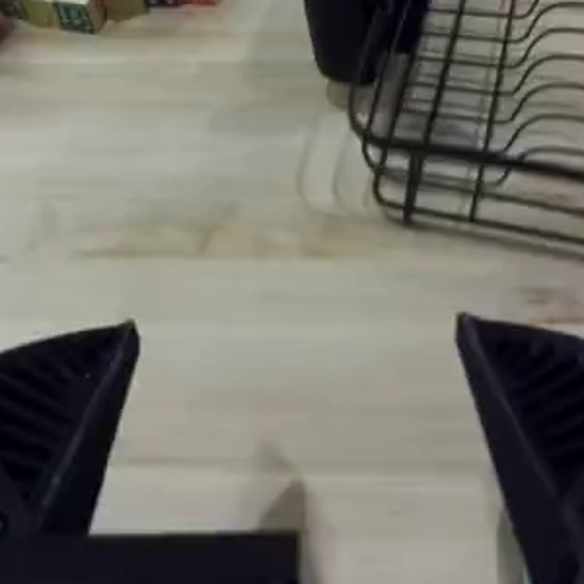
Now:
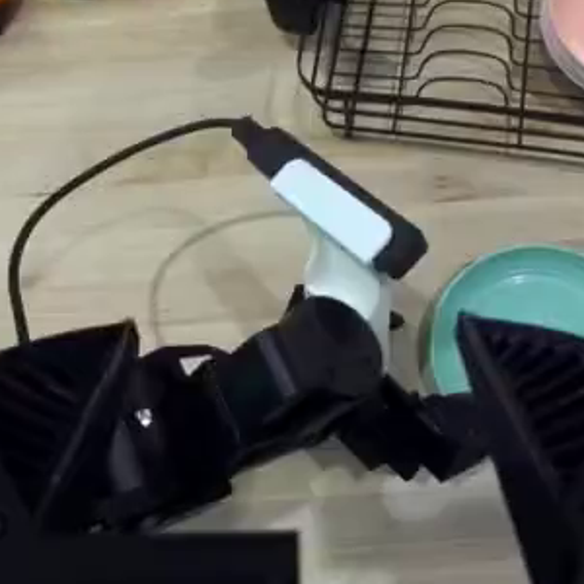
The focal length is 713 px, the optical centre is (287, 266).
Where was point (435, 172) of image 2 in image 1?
[528, 282]
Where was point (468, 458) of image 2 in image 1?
out of view
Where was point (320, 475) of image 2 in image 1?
out of view
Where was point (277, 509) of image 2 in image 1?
out of view
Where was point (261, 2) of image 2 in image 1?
[305, 53]
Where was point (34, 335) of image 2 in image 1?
out of view
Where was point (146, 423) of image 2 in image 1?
out of view
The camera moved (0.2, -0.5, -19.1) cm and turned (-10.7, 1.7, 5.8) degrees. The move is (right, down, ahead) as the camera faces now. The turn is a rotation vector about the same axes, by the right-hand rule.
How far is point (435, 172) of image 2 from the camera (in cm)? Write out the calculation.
Same point in image 1: (528, 282)
Lens distortion: small
Without the rotation = (528, 282) rotated by (10.7, -1.7, -5.8) degrees = (502, 125)
Shift in x = 502 - 435 = 67 px
Pixels from centre = 502 - 287 = 215 px
Depth = (focal length * move right - pixels from centre * move ahead) / shift = (713 * 0.2 - 215 * (-19.1)) / 67 = (142.6 - (-4106.5)) / 67 = 4249.1 / 67 = 63.4 cm
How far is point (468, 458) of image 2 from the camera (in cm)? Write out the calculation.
Same point in image 1: out of view, so can't triangulate
Depth by eye: about 45.2 cm
